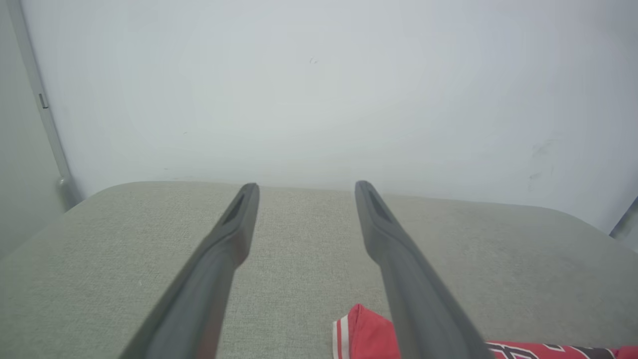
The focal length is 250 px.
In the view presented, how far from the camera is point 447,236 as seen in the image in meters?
0.414

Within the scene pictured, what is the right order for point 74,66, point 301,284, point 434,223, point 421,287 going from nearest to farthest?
point 421,287
point 301,284
point 434,223
point 74,66

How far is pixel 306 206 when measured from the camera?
17.87 inches

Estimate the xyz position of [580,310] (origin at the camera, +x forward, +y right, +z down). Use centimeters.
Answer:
(29.9, 35.0, 18.4)

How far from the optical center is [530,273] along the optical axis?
35.1 cm

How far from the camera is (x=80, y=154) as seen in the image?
2.132ft

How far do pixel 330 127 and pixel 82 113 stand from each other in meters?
0.639

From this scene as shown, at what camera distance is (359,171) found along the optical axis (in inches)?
27.87

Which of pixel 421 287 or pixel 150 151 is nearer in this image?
pixel 421 287

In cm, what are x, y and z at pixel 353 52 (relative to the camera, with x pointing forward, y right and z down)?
(57.9, 8.5, -28.6)

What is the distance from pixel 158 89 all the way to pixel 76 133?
10.84 inches

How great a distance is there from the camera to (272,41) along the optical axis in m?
0.559

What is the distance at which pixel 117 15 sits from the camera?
1.688 ft

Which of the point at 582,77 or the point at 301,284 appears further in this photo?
the point at 582,77

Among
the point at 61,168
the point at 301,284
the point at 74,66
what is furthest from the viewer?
the point at 61,168

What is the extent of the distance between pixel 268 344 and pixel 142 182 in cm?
44.7

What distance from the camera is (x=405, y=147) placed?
2.263 feet

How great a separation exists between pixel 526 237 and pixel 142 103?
890 millimetres

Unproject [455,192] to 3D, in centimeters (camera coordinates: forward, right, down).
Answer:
(77.1, 43.9, 6.6)

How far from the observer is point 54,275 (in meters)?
0.266

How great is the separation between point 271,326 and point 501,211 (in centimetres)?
54.3

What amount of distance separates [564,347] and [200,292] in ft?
1.296
